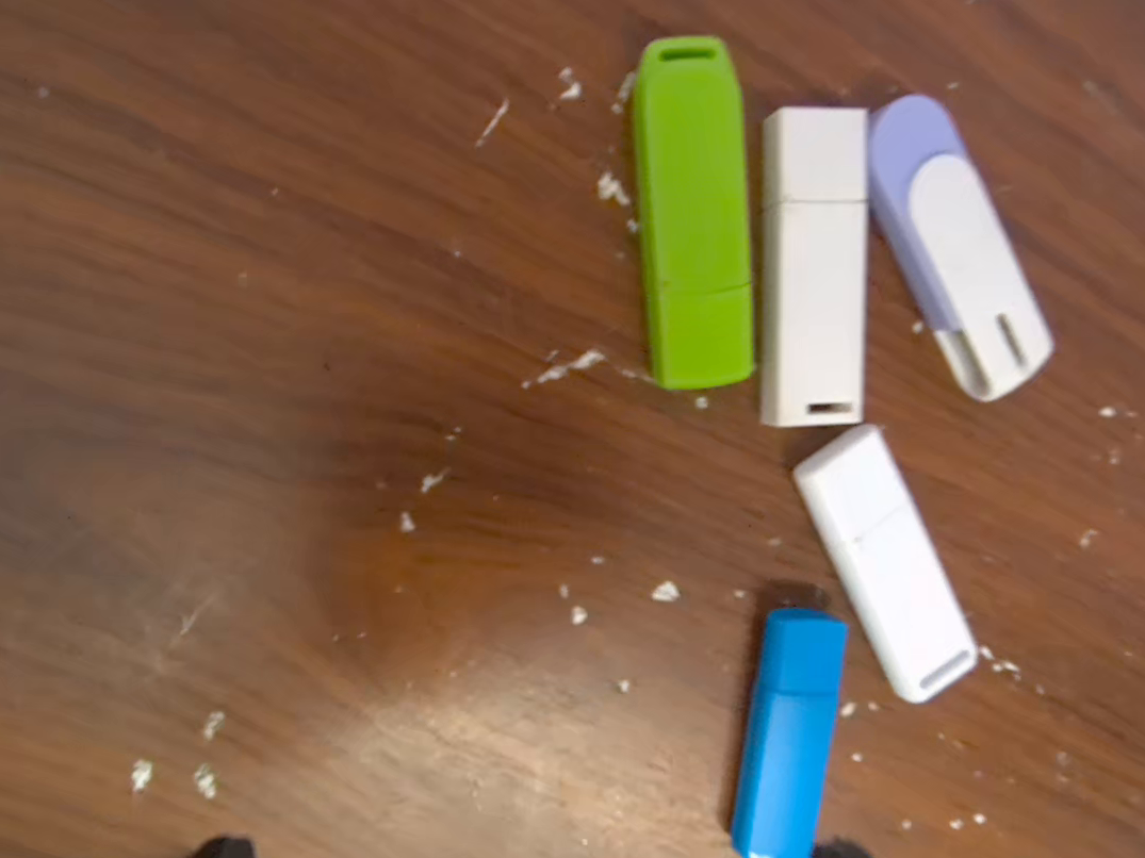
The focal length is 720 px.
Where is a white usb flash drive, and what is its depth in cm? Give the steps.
Location: (816, 141)
Edge pixels: (765, 266), (865, 267)
Span in the image = √((865 − 765)² + (267 − 266)²) = 100 px
Actual span ≈ 2.0 cm
Depth = focal length × actual span ÷ span in the image = 720 × 2.0 ÷ 100 = 14.4 cm
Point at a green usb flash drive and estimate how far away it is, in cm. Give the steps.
Location: (688, 149)
Edge pixels: (641, 215), (748, 210)
Span in the image = √((748 − 641)² + (215 − 210)²) = 107 px
Actual span ≈ 2.0 cm
Depth = focal length × actual span ÷ span in the image = 720 × 2.0 ÷ 107 = 13.5 cm
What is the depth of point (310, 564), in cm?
13.1
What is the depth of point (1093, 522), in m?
0.166
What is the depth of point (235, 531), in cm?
12.8
